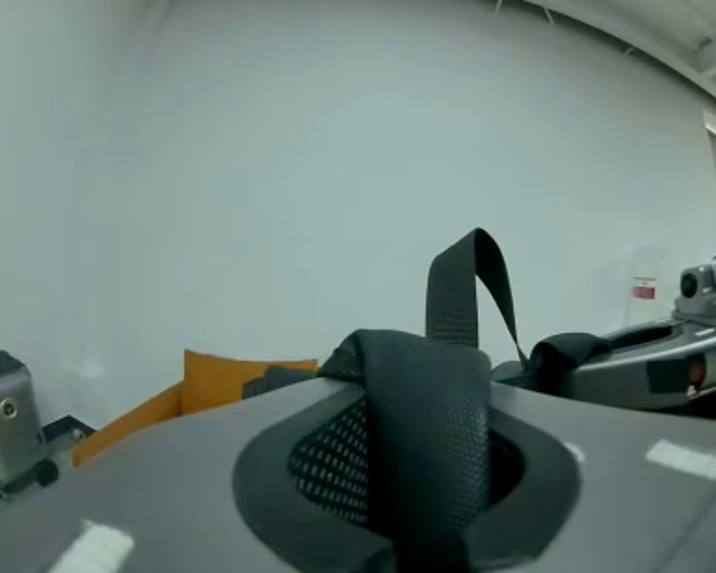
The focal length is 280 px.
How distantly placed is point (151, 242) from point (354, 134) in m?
1.100

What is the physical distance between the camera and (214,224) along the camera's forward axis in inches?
47.98

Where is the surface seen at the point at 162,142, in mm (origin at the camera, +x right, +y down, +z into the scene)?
(-1027, -681, 1200)

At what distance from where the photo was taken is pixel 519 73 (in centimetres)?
106.1

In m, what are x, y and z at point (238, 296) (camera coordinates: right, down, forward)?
(-0.525, 0.054, 1.236)

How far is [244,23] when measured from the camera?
1.129 m

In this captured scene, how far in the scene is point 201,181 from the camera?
120.8cm

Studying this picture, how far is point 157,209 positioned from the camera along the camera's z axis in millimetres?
1223

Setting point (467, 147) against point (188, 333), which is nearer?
point (467, 147)

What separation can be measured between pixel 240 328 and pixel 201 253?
37.8cm

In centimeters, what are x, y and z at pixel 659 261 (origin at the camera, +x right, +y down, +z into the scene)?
(167.3, -6.1, 104.5)

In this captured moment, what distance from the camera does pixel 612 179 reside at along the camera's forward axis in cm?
107.5

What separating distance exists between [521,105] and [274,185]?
4.263 feet

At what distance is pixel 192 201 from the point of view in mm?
1216

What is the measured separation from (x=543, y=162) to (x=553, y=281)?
0.602m

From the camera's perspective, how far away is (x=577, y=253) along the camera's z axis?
1.126 m

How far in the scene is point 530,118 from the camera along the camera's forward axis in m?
1.083

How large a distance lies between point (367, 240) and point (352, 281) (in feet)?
0.610

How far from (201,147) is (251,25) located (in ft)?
2.533
